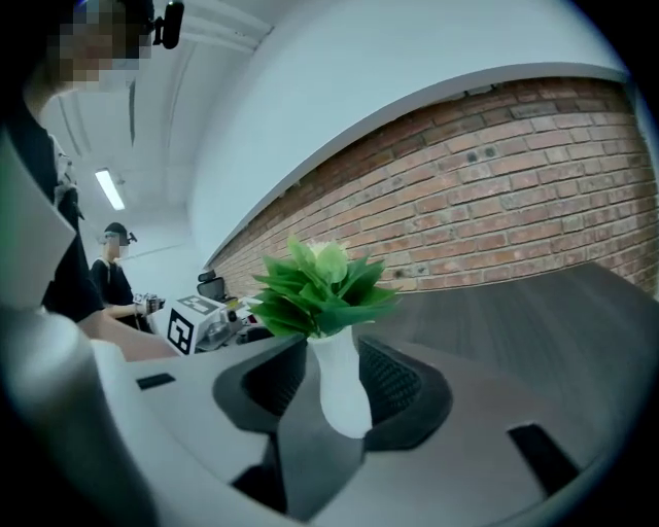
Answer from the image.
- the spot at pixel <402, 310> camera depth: 0.52 m
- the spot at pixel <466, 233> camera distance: 0.44 m
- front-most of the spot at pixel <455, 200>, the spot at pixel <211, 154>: the spot at pixel <455, 200>
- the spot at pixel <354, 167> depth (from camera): 0.62 m
